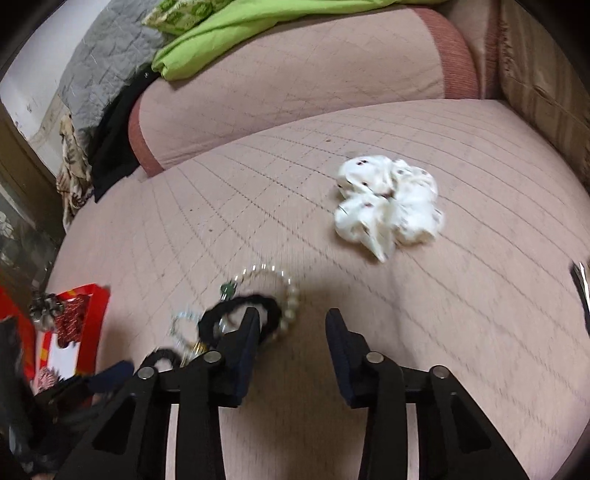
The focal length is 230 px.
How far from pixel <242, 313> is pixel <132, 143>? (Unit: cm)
Best guess: 54.7cm.
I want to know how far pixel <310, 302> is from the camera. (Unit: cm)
Its depth is about 15.7cm.
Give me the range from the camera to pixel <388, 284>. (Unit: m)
0.142m or so.
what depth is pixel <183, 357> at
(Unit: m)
It's 0.163m away.
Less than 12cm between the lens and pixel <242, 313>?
no
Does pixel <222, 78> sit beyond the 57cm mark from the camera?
no
